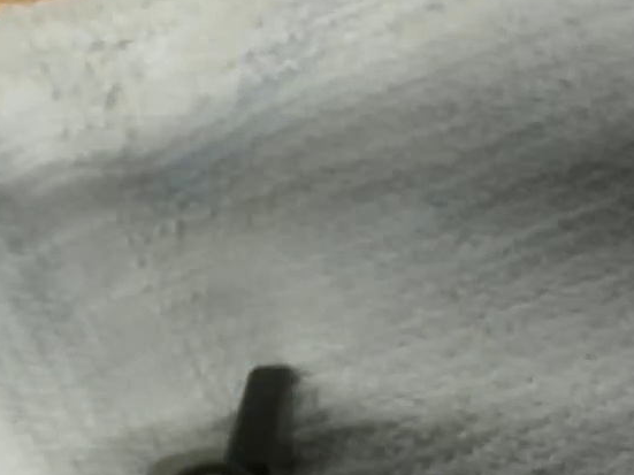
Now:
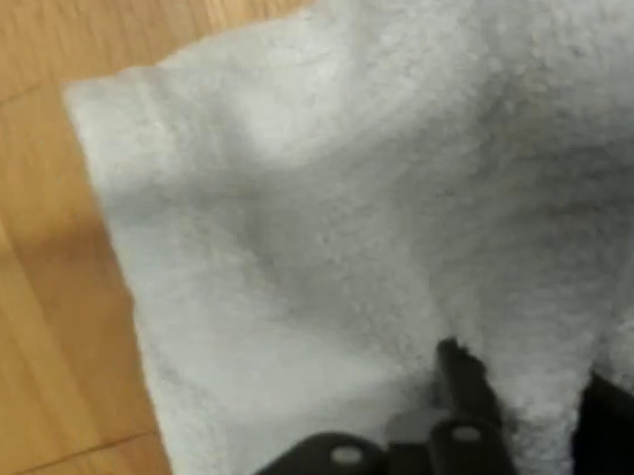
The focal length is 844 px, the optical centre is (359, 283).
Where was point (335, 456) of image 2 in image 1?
on the gripper
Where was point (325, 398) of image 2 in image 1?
out of view
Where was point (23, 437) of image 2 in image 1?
out of view
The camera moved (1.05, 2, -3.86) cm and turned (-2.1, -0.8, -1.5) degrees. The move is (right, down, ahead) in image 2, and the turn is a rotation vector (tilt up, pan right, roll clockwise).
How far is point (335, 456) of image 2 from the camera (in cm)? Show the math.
Same point in image 1: it moves with the camera, so can't triangulate
Depth by eye ≈ 11.9 cm
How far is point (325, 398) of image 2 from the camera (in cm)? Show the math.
Same point in image 1: out of view, so can't triangulate
Depth by eye ≈ 17.9 cm
